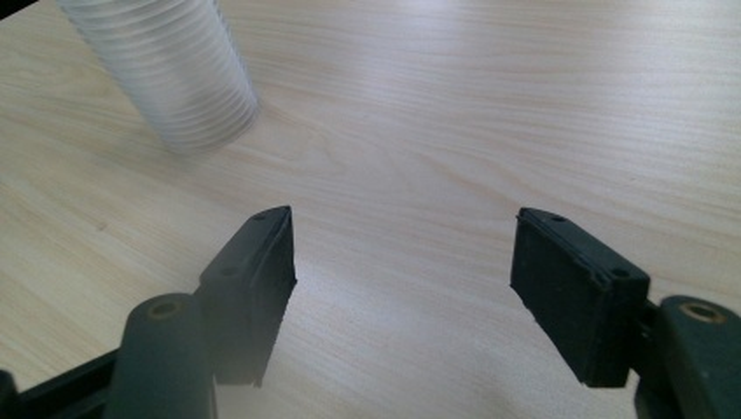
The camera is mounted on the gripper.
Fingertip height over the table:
52 mm.
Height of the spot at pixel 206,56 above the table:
50 mm.
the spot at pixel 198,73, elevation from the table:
45 mm.
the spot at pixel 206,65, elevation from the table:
46 mm.
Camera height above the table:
146 mm.
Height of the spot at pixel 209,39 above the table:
57 mm.
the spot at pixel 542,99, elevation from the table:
0 mm.
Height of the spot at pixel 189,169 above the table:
0 mm.
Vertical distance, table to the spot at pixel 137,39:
70 mm.
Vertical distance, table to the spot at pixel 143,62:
59 mm.
